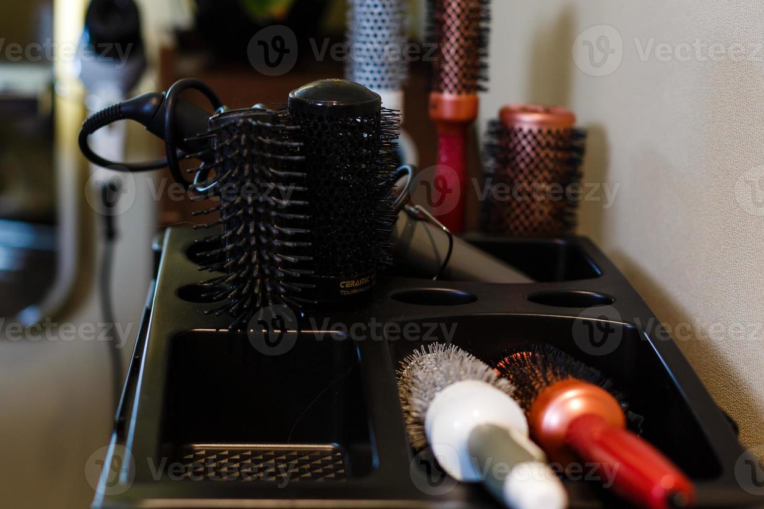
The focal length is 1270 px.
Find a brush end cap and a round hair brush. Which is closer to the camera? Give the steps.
Brush end cap: pixel (335, 98), depth ≈ 64.7 cm
Round hair brush: pixel (456, 63), depth ≈ 79.3 cm
Compare the depths: 64.7 < 79.3
Closer to the camera: brush end cap
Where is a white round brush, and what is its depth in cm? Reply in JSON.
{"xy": [379, 21], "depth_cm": 83.4}
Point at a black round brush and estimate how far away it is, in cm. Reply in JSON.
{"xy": [345, 183], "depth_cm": 65.5}
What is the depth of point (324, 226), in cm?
66.1
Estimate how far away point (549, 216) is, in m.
0.783
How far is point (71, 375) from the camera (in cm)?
144.9
